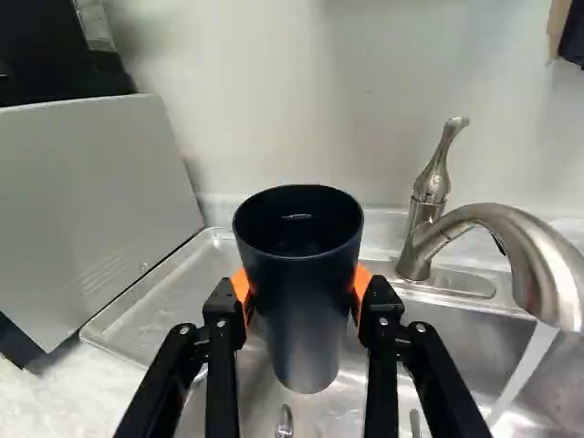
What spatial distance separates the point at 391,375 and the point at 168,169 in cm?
50.0

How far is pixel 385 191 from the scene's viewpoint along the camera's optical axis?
0.450 m

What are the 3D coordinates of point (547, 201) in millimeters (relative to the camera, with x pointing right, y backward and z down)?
(441, -376, -48)

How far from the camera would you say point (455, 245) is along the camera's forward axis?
0.433m

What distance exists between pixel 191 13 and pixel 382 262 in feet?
1.931

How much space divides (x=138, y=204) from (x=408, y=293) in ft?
1.654

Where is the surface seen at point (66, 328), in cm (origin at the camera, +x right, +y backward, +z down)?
(-33.7, -30.5, 14.5)

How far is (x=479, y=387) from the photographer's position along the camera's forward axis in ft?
1.283

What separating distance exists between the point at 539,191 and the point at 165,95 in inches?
30.08

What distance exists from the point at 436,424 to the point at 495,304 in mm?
363

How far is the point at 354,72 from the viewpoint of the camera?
36.4 centimetres

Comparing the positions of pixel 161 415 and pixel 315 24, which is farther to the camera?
pixel 315 24

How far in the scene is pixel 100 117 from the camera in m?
0.320

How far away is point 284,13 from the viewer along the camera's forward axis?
1.150 ft

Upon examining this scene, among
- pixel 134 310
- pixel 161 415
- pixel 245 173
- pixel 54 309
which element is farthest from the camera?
pixel 245 173

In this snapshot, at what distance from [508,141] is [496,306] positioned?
0.880 feet

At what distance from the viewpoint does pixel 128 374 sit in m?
0.288

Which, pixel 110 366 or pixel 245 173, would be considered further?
pixel 245 173

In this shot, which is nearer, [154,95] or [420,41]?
[420,41]

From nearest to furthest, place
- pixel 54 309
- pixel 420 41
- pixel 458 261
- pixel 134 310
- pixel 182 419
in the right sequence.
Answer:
pixel 182 419 → pixel 54 309 → pixel 420 41 → pixel 134 310 → pixel 458 261

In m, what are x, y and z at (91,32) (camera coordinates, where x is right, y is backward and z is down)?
(-0.335, -0.334, -0.316)

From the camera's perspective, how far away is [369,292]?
0.135 m

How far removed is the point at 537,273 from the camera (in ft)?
0.483
